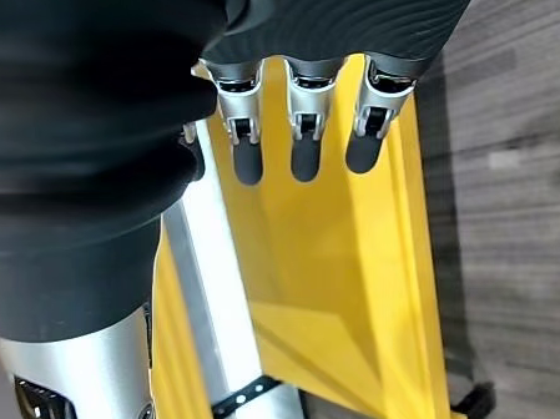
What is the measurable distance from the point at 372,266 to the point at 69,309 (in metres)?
0.541

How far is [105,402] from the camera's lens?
0.078 metres

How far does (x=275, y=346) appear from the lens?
79.8 cm

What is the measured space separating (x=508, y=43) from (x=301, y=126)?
547 mm

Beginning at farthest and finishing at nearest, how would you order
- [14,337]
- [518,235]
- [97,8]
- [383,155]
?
1. [518,235]
2. [383,155]
3. [14,337]
4. [97,8]

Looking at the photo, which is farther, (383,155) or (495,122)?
(495,122)

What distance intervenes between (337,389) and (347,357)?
8.0cm

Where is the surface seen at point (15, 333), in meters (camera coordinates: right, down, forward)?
(-0.045, 0.021, 0.067)

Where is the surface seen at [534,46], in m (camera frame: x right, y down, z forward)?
(0.350, -0.222, 0.556)

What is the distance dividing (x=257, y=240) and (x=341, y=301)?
0.713 ft

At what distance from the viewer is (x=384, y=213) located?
1.788 feet

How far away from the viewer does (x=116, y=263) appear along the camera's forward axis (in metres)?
0.066

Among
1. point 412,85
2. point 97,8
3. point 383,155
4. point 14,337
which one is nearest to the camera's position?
point 97,8

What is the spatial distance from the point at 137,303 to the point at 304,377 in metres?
0.741

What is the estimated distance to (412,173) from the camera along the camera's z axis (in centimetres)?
53.0

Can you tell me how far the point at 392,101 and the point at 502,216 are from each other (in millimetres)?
566

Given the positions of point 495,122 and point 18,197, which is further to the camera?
point 495,122

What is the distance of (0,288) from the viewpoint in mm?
61

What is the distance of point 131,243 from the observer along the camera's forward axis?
0.067m

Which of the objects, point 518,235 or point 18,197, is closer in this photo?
point 18,197

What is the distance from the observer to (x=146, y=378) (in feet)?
0.279

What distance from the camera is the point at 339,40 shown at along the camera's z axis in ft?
0.301

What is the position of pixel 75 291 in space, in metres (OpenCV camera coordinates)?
(-0.033, 0.013, 0.065)
